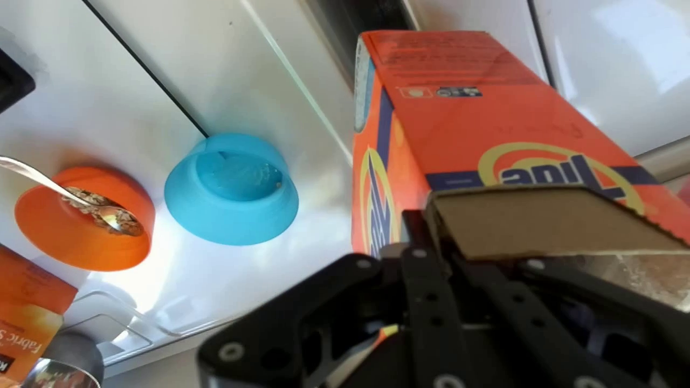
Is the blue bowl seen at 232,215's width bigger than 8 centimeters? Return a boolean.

True

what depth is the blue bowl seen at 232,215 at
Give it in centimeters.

The depth is 41.9 centimeters.

